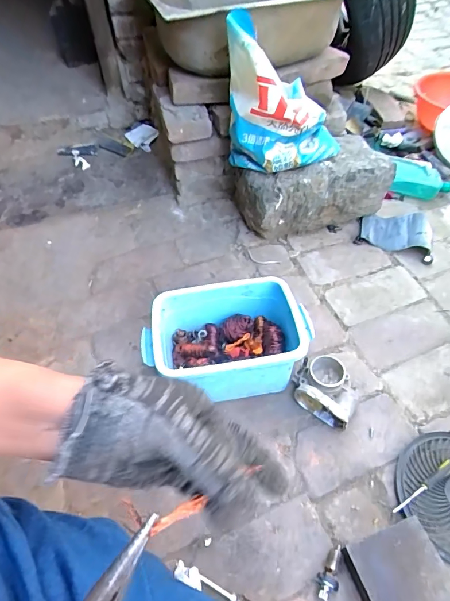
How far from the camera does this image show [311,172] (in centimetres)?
91.1

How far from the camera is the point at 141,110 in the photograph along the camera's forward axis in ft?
4.281

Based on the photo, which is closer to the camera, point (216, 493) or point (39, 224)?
point (216, 493)

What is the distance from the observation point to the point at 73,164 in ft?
4.132

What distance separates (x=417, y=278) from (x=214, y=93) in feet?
2.209

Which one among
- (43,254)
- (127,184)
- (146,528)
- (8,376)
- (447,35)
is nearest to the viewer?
(146,528)

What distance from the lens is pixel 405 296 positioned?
89.5cm

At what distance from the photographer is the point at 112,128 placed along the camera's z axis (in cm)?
135.6

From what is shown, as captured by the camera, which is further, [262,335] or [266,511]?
[262,335]

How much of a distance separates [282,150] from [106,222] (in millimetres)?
549

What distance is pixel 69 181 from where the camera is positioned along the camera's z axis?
1.224 metres

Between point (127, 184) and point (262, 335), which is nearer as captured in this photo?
point (262, 335)

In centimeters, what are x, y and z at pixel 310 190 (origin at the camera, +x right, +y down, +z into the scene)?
(19.9, -25.7, 90.0)

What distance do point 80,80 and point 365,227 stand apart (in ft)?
3.853

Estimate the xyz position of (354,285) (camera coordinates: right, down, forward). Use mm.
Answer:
(309, -36, 920)

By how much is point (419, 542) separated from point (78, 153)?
1.344m

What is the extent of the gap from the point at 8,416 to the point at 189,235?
86.9cm

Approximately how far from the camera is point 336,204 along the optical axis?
3.159 feet

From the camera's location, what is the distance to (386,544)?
1.800ft

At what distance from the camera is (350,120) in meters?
1.230

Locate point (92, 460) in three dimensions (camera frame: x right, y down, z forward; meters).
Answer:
(-0.079, 0.095, 0.229)

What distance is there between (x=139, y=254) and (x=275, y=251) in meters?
0.361

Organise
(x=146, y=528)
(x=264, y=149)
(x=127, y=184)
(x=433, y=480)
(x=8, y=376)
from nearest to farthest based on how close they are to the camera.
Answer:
1. (x=146, y=528)
2. (x=8, y=376)
3. (x=433, y=480)
4. (x=264, y=149)
5. (x=127, y=184)
